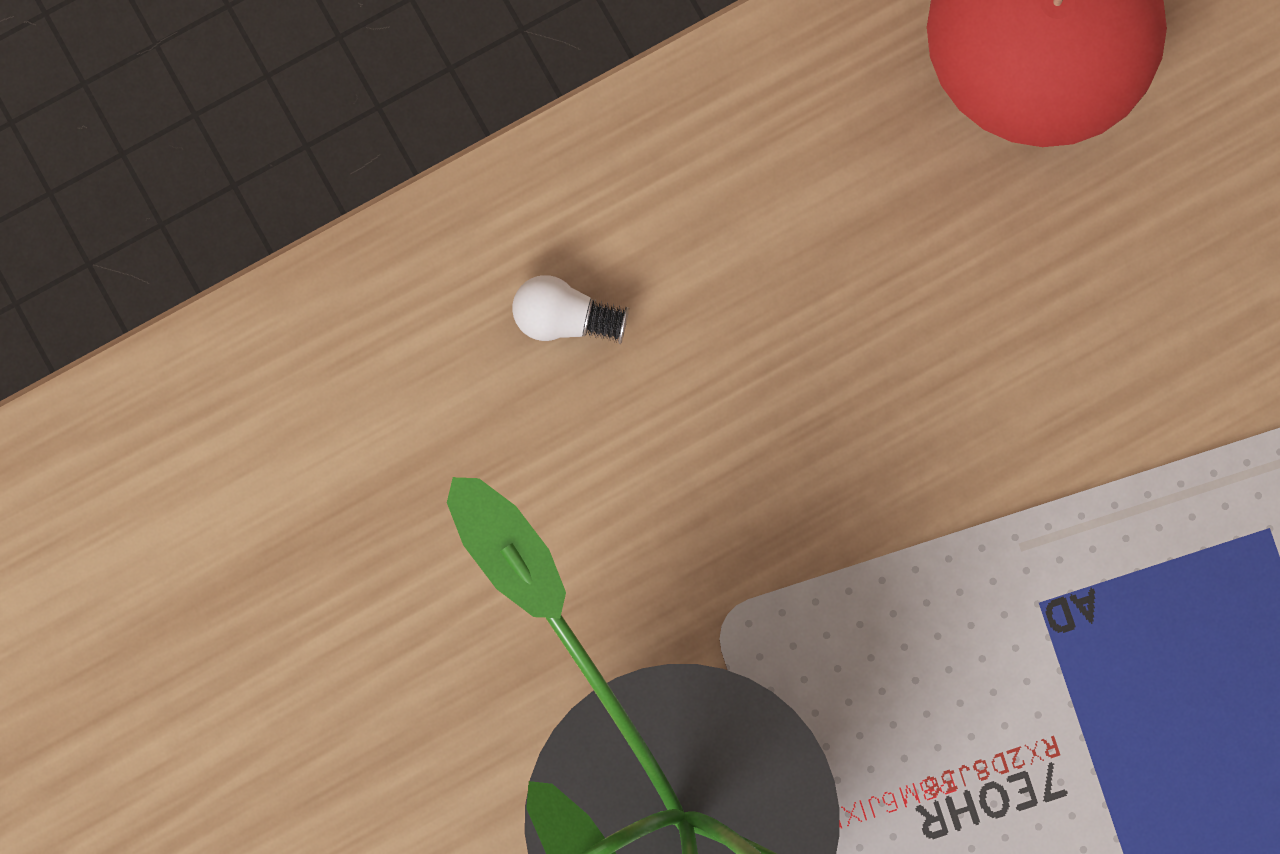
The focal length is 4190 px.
[INFO] camera-to-bulb seen at (x=564, y=312) distance: 1.25 m
[INFO] viewer distance to the spot at pixel (x=1067, y=138): 1.24 m
[INFO] the spot at pixel (x=1078, y=672) distance from lens: 1.26 m
